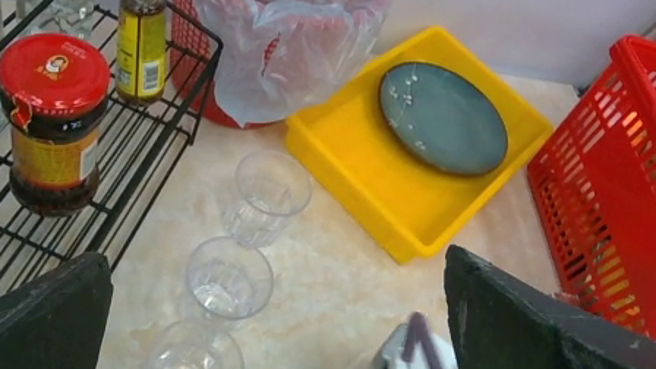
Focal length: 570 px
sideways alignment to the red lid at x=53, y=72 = Left: 13.8 cm.
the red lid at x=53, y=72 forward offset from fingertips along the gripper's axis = 20.0 cm.
